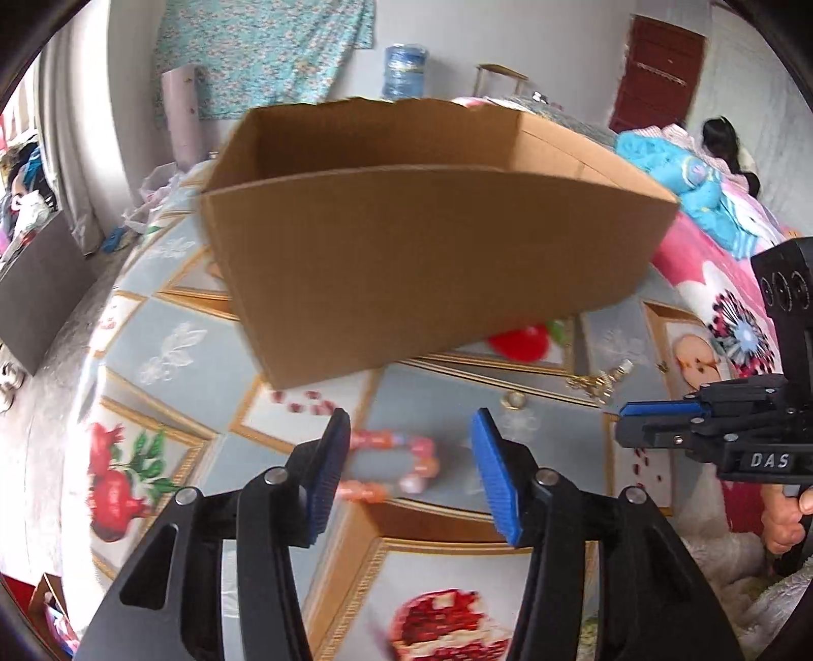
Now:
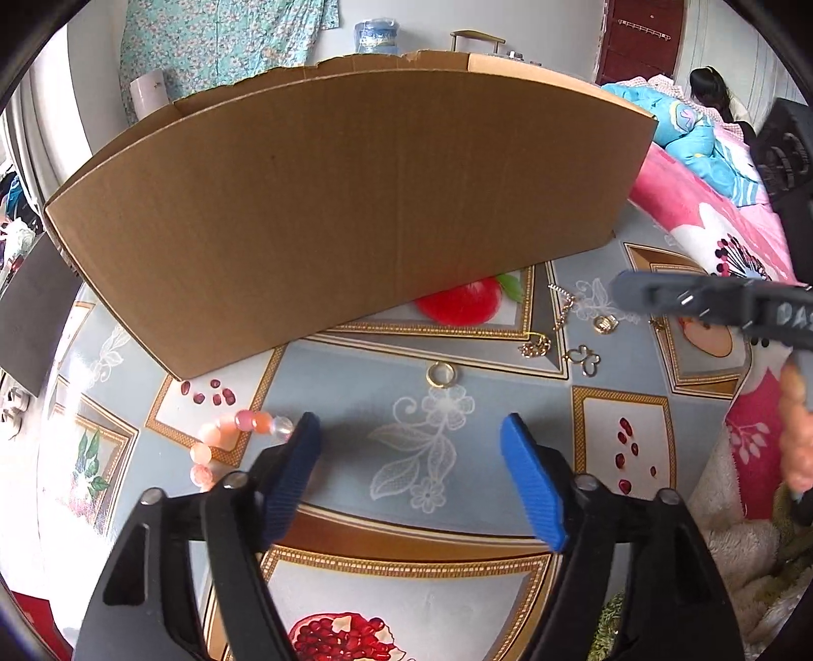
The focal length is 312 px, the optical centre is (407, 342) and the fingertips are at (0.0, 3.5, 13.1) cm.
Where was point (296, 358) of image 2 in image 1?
[395, 379]
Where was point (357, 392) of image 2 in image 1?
[449, 410]
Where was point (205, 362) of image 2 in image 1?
[305, 375]
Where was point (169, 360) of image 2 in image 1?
[276, 371]
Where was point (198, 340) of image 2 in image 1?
[303, 356]
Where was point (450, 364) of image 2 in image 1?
[518, 392]
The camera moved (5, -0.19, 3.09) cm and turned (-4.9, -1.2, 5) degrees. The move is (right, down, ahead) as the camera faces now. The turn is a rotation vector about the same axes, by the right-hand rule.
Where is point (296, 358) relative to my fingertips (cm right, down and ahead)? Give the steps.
Match in image 1: (395, 379)
Lens distortion: small
With the camera's turn undone = (395, 379) rotated by (4.9, 1.2, -5) degrees = (404, 353)
Disparity in x = 404 - 296 = 108 px
Pixels from centre = 404 - 407 = -3 px
Depth = (focal length × move right - pixels from centre × move ahead) / disparity = (312 × 5 - (-3) × 3.09) / 108 = (1560 - (-9.27)) / 108 = 1569.27 / 108 = 14.5 cm
Right of the camera ≈ -5.4 cm
Down from the camera ≈ 0.8 cm
From the fingertips = (right, down, depth) - fingertips = (-5.4, 0.8, 14.5) - (0.0, 3.5, 13.1) = (-5.4, -2.7, 1.4) cm
Would the fingertips close on that exact spot? no
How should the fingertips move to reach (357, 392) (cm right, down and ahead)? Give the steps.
Match in image 1: (449, 410)
Lens distortion: small
With the camera's turn undone = (449, 410) rotated by (4.9, 1.2, -5) degrees = (460, 379)
Disparity in x = 460 - 357 = 103 px
Pixels from centre = 460 - 407 = 53 px
Depth = (focal length × move right - pixels from centre × move ahead) / disparity = (312 × 5 - 53 × 3.09) / 103 = (1560 - 163.77) / 103 = 1396.23 / 103 = 13.6 cm
Right of the camera = (x - centre x) × depth / focal length = (357 - 407) × 13.6 / 312 = -2.2 cm
Down from the camera = (y - centre y) × depth / focal length = (392 - 342) × 13.6 / 312 = 2.2 cm
From the fingertips = (right, down, depth) - fingertips = (-2.2, 2.2, 13.6) - (0.0, 3.5, 13.1) = (-2.2, -1.3, 0.5) cm
Would the fingertips close on that exact spot? maybe
